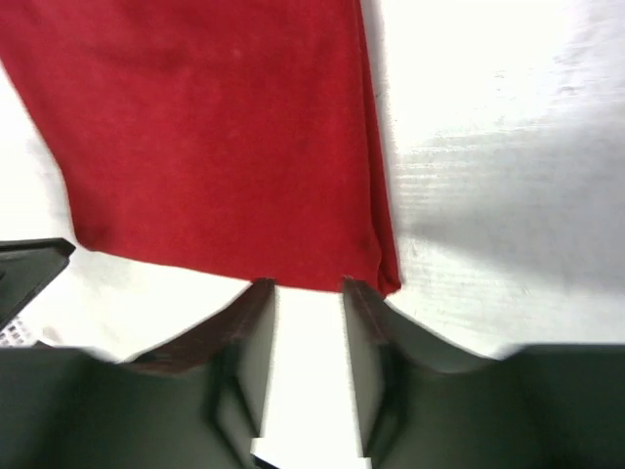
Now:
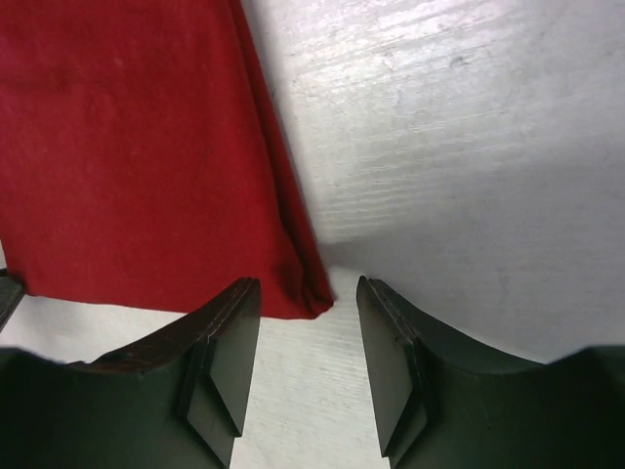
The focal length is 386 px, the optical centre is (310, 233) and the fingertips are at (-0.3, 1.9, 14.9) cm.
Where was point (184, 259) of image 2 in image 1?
[261, 233]
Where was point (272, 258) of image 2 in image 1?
[355, 243]
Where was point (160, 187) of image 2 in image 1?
[249, 166]
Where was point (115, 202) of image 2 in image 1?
[202, 177]
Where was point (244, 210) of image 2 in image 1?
[333, 197]
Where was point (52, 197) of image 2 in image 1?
[129, 164]
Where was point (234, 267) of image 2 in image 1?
[315, 247]
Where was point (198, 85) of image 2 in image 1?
[312, 83]
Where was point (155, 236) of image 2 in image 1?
[238, 211]
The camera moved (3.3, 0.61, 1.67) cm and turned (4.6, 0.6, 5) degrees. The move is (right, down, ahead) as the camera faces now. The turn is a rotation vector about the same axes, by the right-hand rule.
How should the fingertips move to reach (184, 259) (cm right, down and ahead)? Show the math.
Match in image 1: (261, 233)
Lens distortion: small
Corrected for the turn = (261, 233) rotated by (-4.6, -0.6, -5) degrees = (258, 269)
Shift in x = 258 − 184 = 74 px
Pixels from centre = 258 − 310 = -52 px
Depth = (focal length × move right − pixels from centre × move ahead) ÷ shift = (386 × 3.3 − (-52) × 1.67) ÷ 74 = (1273.8 − (-86.84)) ÷ 74 = 1360.64 ÷ 74 = 18.4 cm
Right of the camera = (x − centre x) × depth ÷ focal length = (184 − 310) × 18.4 ÷ 386 = -6.0 cm
Down from the camera = (y − centre y) × depth ÷ focal length = (259 − 233) × 18.4 ÷ 386 = 1.2 cm
Offset = (right, down, depth) − fingertips = (-6.0, 1.2, 18.4) − (-0.3, 1.9, 14.9) = (-5.7, -0.7, 3.5) cm
Would the fingertips close on that exact spot? no
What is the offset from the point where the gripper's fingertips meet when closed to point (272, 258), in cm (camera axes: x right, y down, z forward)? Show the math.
Match in image 1: (355, 243)
Lens distortion: small
Corrected for the turn = (355, 243) rotated by (-4.6, -0.6, -5) degrees = (353, 270)
Shift in x = 353 − 272 = 81 px
Pixels from centre = 353 − 310 = 43 px
Depth = (focal length × move right − pixels from centre × move ahead) ÷ shift = (386 × 3.3 − 43 × 1.67) ÷ 81 = (1273.8 − 71.81) ÷ 81 = 1201.99 ÷ 81 = 14.8 cm
Right of the camera = (x − centre x) × depth ÷ focal length = (272 − 310) × 14.8 ÷ 386 = -1.5 cm
Down from the camera = (y − centre y) × depth ÷ focal length = (258 − 233) × 14.8 ÷ 386 = 1.0 cm
Offset = (right, down, depth) − fingertips = (-1.5, 1.0, 14.8) − (-0.3, 1.9, 14.9) = (-1.2, -0.9, -0.1) cm
Would the fingertips close on that exact spot? maybe
